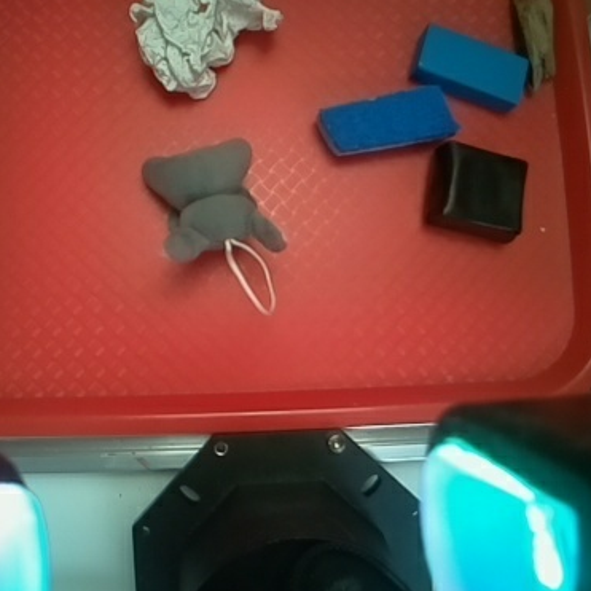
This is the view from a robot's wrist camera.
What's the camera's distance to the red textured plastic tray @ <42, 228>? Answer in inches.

Looks like 10.9 inches.

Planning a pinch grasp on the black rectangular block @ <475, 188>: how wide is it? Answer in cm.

4.9 centimetres wide.

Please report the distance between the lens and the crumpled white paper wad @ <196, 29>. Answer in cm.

Looks like 27.5 centimetres.

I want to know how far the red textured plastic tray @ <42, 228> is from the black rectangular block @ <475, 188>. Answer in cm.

Best guess: 22.5 centimetres.

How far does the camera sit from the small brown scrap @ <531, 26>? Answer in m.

I'd say 0.278 metres.

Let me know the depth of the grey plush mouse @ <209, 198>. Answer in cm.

Maybe 25.3 centimetres.

